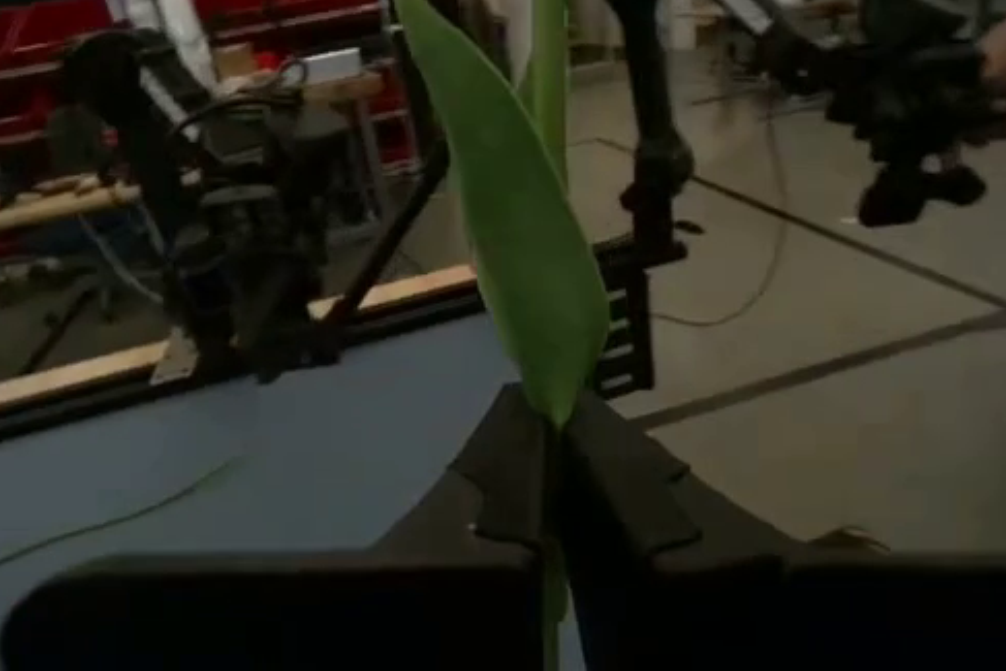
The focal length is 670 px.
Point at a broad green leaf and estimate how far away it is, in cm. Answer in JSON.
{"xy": [538, 269], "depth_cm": 9.7}
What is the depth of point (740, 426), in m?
1.848
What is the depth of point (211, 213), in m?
0.497
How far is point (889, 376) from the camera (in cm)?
194.2
